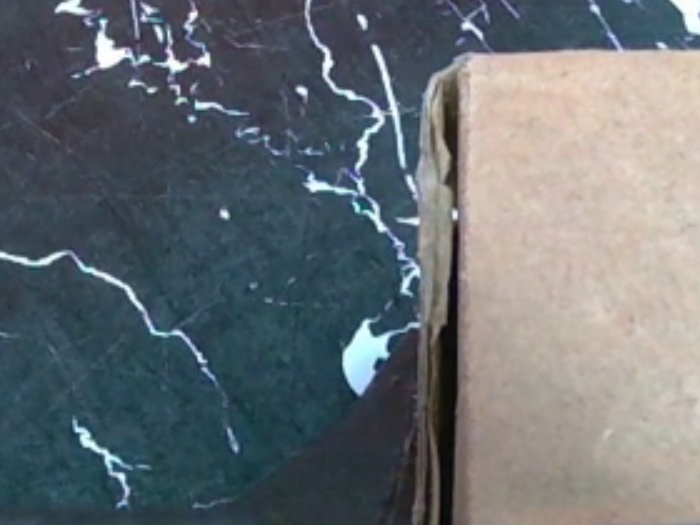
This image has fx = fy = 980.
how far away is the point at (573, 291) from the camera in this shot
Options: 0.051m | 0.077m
0.077m
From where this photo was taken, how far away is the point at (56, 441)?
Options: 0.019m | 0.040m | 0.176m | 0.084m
0.176m
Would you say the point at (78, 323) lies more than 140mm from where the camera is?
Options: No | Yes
Yes
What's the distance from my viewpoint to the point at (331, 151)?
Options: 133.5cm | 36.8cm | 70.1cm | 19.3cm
19.3cm
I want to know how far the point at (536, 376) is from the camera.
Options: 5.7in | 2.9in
2.9in
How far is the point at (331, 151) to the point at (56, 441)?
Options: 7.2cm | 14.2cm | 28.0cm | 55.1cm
7.2cm
